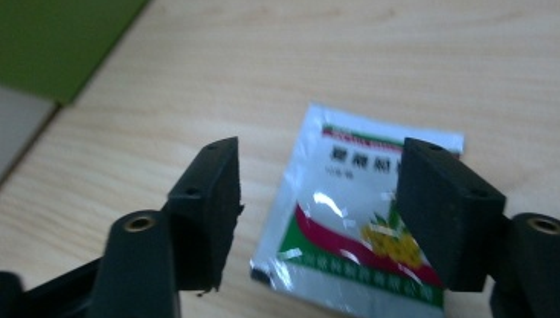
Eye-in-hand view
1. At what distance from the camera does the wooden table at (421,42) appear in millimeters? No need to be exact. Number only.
177
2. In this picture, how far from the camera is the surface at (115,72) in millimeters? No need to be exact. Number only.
221
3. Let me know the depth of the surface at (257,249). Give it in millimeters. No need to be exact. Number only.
136
